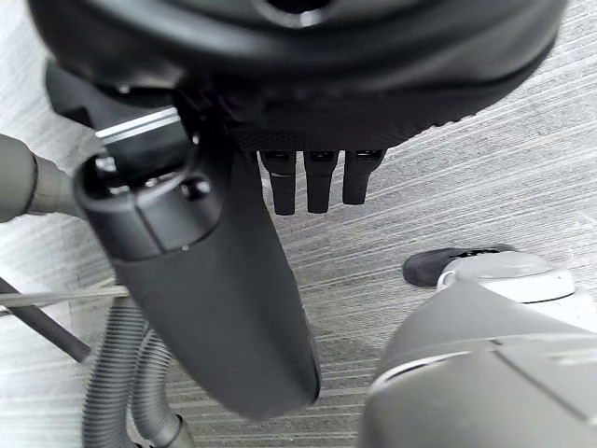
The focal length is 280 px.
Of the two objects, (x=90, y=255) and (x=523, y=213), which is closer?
(x=523, y=213)

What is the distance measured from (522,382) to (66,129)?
50.48 inches

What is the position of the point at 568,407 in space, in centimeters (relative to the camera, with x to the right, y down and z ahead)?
(9.3, 6.3, 9.6)

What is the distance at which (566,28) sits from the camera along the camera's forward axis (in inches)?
18.72

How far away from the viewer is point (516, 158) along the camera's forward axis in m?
0.50

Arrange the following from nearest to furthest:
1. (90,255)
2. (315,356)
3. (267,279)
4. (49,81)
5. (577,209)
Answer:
1. (49,81)
2. (267,279)
3. (315,356)
4. (577,209)
5. (90,255)

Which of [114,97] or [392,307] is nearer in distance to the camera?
[114,97]

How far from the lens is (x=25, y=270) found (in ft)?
3.01

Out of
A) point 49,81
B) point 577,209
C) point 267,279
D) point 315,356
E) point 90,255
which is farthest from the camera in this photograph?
point 90,255

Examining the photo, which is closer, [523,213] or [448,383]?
[448,383]

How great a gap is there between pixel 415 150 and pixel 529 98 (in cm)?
20.4

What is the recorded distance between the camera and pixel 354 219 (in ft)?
1.93

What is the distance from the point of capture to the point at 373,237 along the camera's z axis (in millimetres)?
575

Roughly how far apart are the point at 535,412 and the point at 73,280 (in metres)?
1.09

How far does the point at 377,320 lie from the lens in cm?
58.0

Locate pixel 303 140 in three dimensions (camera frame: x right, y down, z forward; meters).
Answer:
(0.000, -0.022, 0.071)

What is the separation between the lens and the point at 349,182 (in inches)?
5.36

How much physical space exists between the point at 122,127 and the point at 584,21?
752 millimetres

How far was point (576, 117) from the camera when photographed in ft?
1.55

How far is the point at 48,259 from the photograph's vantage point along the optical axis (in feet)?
2.91

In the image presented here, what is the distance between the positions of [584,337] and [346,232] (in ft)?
1.52

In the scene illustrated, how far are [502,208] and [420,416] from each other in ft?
1.67

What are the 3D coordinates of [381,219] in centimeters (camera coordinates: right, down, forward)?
(15.7, -1.6, 57.0)
